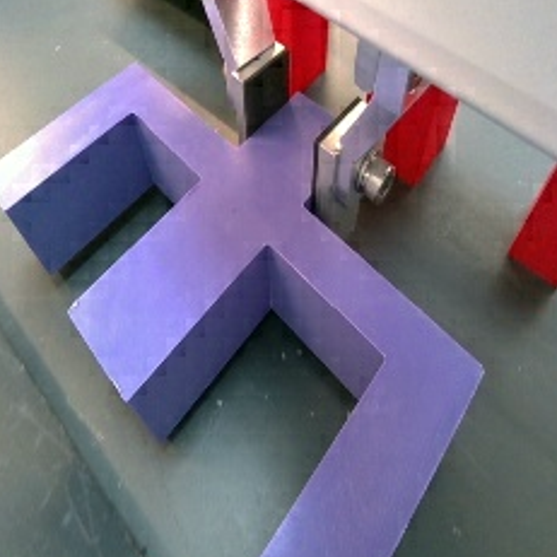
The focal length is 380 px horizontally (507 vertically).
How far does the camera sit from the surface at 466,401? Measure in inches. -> 3.8 inches
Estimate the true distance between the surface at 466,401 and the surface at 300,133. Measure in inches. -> 3.5 inches
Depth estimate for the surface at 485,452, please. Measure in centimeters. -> 12.1 centimeters
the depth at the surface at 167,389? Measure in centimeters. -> 11.3 centimeters
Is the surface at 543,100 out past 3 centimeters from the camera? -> yes
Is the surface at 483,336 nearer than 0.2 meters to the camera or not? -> yes
